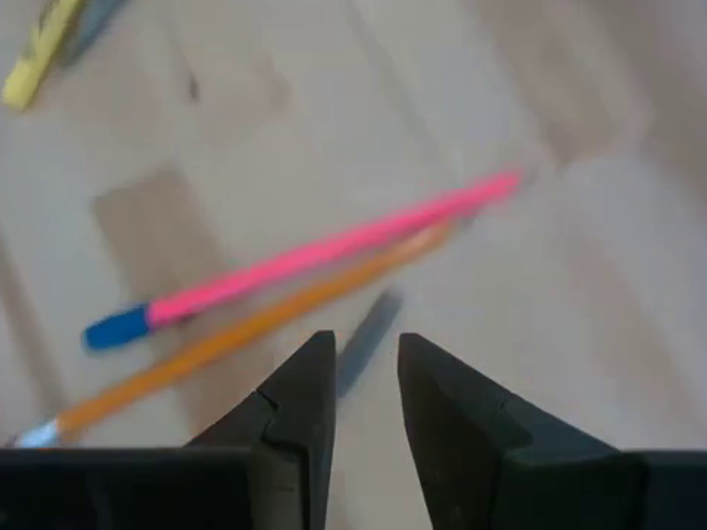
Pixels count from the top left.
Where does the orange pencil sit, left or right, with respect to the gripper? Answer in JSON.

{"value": "left"}

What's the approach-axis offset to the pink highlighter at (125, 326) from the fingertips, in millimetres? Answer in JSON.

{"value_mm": 58}

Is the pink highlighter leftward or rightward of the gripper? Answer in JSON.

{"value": "left"}

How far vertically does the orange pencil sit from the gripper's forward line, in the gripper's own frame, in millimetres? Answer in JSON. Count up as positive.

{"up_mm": -54}

